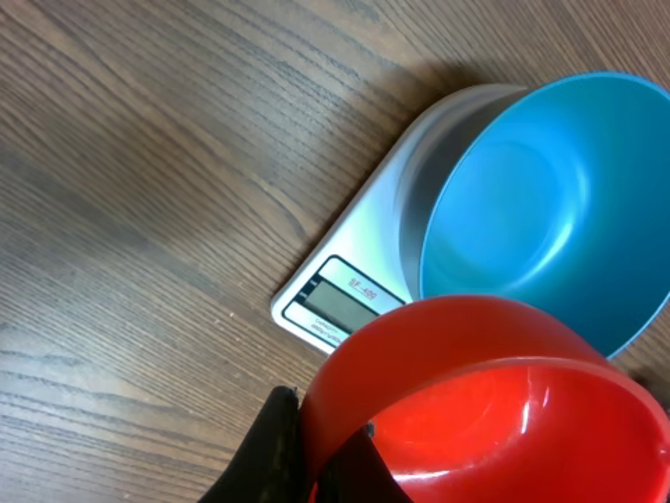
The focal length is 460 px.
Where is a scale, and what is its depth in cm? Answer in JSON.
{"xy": [353, 281], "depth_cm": 29.6}
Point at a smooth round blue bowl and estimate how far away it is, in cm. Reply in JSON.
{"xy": [564, 225], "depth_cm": 30.0}
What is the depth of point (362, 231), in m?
0.28
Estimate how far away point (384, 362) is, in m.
0.08
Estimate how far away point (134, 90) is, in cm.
24.7
